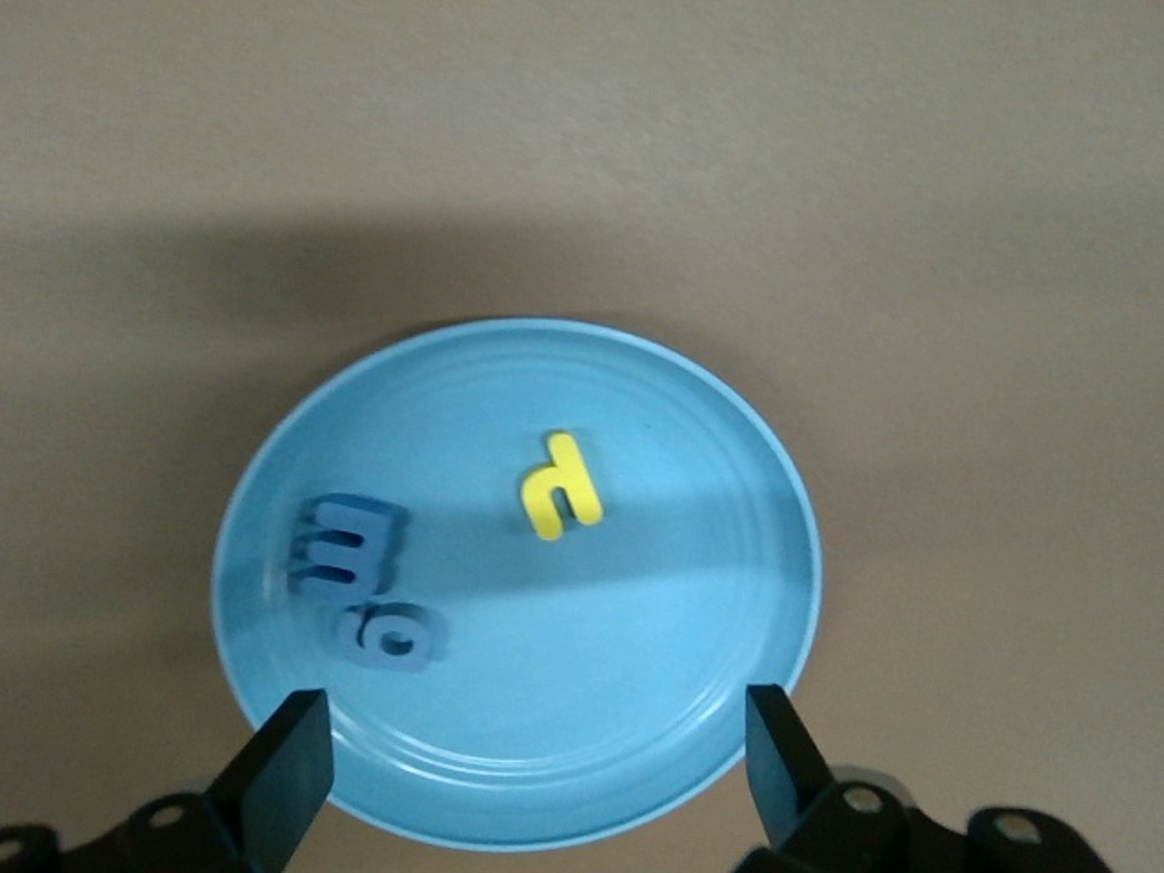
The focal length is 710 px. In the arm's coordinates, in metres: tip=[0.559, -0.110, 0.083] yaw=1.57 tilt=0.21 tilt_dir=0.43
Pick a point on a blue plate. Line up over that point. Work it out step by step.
Blue plate: at (568, 708)
Spot straight below the gripper: (529, 535)
Gap right in the image ≈ 0.011 m
Gap up in the image ≈ -0.072 m
Image right, in the arm's axes = (cos(yaw), sin(yaw)) = (cos(1.57), sin(1.57)) = (0.001, 1.000)
Image up, in the arm's axes = (-sin(yaw), cos(yaw)) = (-1.000, 0.001)
Move = gap right × image right + gap up × image up = 0.011 × (0.001, 1.000) + (-0.072) × (-1.000, 0.001) = (0.072, 0.011) m
New position = tip + move = (0.559, -0.110) + (0.072, 0.011) = (0.631, -0.099) m
Distance to move = √(0.072² + 0.011²) = 0.073 m
Lined up before the move (within 0.02 m)? 0.073 ≥ 0.02, so no
